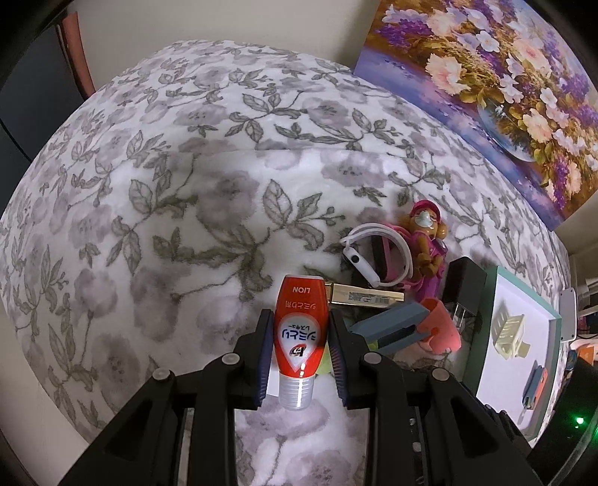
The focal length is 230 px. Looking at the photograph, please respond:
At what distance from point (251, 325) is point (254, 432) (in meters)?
0.093

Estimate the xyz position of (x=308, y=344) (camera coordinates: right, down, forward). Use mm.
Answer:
(5, 42, 104)

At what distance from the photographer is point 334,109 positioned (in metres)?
0.269

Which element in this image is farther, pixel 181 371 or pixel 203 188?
pixel 203 188

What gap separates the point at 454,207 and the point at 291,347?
0.268m

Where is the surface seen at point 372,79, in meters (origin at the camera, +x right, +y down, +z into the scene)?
(0.136, -0.326, 0.311)

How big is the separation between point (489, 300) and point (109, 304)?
383 mm

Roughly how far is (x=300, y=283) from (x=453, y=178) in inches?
10.75

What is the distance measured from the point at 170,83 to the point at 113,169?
0.656 feet

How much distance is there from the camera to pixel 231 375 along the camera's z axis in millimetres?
69

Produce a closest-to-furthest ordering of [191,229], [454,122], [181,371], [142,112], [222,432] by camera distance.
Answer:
[222,432] < [181,371] < [191,229] < [142,112] < [454,122]

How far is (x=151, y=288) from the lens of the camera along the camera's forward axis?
0.168m

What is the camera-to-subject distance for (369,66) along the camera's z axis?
0.293m

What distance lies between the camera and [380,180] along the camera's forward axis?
0.235 meters

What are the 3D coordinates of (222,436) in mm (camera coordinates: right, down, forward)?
(-19, 46, 43)

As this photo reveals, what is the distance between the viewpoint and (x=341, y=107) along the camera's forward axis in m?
0.272

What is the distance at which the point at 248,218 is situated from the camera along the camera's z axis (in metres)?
0.199

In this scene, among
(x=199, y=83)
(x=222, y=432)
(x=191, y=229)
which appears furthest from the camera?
(x=199, y=83)

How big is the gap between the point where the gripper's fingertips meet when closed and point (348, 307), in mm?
71

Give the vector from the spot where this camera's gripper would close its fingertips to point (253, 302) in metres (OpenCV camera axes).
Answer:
(-0.035, 0.001, 0.047)

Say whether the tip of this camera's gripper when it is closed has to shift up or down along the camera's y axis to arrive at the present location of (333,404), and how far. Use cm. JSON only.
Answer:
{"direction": "down", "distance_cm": 8.6}

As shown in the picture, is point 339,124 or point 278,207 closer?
point 278,207

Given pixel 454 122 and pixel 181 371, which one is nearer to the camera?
pixel 181 371

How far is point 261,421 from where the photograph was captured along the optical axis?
14.7cm

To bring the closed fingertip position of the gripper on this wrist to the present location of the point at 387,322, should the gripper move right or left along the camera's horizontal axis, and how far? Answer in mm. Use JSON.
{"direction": "right", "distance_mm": 66}

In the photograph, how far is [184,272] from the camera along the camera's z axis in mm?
176

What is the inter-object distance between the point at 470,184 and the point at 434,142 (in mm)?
88
